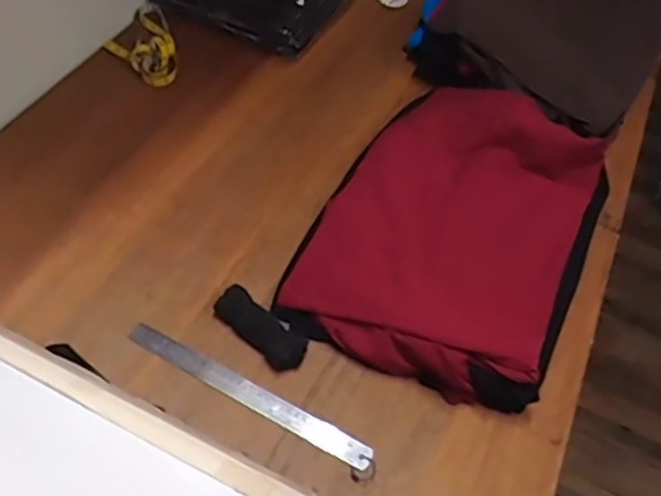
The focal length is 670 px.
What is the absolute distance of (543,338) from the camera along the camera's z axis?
863mm

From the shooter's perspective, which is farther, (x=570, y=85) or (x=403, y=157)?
(x=570, y=85)

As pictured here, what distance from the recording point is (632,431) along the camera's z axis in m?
1.711

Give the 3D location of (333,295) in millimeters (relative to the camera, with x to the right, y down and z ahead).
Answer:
(3, 60, 849)

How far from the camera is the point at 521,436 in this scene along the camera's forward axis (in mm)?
804

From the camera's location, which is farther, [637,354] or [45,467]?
[637,354]

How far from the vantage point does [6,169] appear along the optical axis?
0.946 meters

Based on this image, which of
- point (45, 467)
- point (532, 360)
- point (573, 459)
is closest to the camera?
point (45, 467)

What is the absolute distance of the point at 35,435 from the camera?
57.7cm

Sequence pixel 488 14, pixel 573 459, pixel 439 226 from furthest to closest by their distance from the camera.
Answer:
pixel 573 459, pixel 488 14, pixel 439 226

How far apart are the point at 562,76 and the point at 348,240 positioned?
53.8cm

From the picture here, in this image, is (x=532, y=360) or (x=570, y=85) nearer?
(x=532, y=360)

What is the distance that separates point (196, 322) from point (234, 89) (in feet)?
1.499

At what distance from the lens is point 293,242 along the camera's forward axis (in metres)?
0.924

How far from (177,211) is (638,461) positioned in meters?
1.349

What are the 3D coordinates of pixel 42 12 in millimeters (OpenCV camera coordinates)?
(-515, -422, 1208)

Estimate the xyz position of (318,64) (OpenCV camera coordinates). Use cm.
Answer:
(-2.1, -32.6, 119.9)

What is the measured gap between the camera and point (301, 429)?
783mm

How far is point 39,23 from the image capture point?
1217 mm

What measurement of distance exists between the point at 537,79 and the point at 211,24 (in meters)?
0.585

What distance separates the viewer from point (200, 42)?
1151mm

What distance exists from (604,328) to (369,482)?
1332 millimetres

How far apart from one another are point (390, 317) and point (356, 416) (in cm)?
12.4
